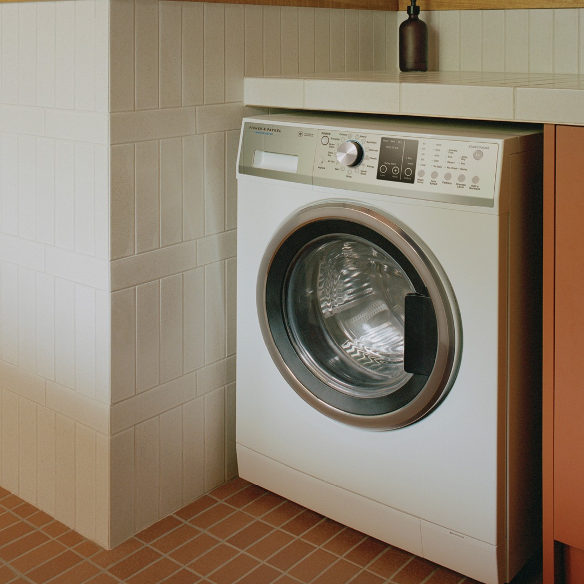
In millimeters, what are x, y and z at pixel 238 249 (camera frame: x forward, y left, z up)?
(1863, 133, 105)

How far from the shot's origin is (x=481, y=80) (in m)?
1.67

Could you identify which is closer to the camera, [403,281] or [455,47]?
[403,281]

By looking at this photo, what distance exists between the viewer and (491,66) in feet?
7.13

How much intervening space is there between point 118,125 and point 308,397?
0.75 metres

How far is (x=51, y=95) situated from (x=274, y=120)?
1.66ft

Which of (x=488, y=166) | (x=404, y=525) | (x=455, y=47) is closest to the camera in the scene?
(x=488, y=166)

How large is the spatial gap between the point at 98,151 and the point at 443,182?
2.39 ft

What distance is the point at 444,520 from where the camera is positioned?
1.62 metres

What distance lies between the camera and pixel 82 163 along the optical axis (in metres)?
1.65

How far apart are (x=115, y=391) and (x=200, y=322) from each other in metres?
0.30

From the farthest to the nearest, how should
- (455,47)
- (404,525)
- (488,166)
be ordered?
(455,47)
(404,525)
(488,166)

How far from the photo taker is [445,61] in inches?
89.3

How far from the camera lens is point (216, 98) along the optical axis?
1806mm

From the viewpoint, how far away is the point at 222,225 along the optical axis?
190 centimetres

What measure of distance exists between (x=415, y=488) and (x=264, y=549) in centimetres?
40

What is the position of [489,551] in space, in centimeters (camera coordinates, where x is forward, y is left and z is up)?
(156, -41, -54)

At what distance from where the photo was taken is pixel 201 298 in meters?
1.88

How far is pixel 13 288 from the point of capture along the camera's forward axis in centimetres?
188

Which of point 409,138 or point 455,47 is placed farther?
point 455,47

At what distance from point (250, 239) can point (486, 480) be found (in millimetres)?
773

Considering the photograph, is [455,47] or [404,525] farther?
[455,47]

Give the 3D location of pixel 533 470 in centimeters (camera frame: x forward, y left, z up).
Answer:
(166, -53, -39)
